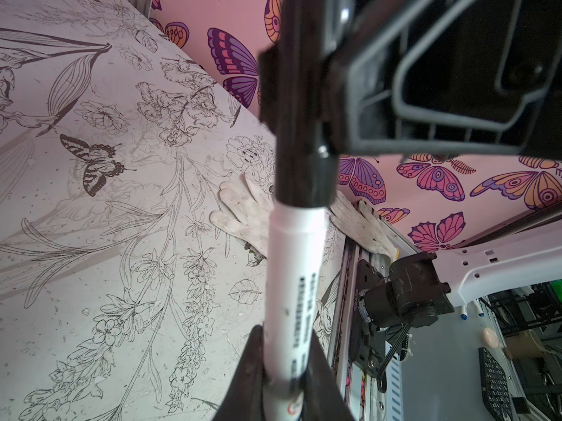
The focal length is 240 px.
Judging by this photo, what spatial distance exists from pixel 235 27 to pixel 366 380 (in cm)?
70.6

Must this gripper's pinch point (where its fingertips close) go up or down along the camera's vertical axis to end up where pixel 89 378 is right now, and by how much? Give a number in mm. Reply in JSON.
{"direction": "down", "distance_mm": 88}

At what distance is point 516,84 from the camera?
0.07m

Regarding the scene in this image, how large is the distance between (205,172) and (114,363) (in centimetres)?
26.7

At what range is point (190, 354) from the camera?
0.26m

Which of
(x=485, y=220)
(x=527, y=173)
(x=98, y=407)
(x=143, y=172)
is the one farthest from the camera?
(x=485, y=220)

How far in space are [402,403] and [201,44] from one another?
2.665 ft

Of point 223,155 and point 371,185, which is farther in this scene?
point 371,185

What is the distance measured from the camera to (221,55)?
58.4 cm

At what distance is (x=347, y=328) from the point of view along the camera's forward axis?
40.0 centimetres

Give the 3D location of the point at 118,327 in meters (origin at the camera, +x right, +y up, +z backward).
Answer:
(-0.161, -0.109, -0.238)

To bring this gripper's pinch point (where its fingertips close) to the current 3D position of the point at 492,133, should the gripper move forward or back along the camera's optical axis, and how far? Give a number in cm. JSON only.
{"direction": "back", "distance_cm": 2.5}

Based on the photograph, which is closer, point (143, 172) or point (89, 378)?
point (89, 378)

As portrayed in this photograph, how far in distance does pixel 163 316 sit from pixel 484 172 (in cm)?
68.7

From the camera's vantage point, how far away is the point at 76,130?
31.3cm

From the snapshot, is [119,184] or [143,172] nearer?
[119,184]

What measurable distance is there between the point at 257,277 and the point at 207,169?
7.56 inches

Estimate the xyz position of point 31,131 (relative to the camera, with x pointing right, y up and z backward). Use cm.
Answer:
(-29.9, 8.9, -28.1)

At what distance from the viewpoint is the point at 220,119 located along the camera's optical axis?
1.642 feet

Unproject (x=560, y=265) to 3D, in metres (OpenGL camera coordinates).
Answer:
(0.317, -0.058, -0.270)

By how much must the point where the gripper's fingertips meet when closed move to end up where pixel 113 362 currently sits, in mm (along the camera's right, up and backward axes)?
(-155, -84, -128)

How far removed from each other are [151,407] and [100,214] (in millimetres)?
199

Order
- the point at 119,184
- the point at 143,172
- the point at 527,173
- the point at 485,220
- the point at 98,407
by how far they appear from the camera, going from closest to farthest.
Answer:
the point at 98,407, the point at 119,184, the point at 143,172, the point at 527,173, the point at 485,220

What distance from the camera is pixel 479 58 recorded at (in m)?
0.07

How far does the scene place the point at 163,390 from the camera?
0.23 m

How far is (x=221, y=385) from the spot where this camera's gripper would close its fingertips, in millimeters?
222

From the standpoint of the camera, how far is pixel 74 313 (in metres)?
0.23
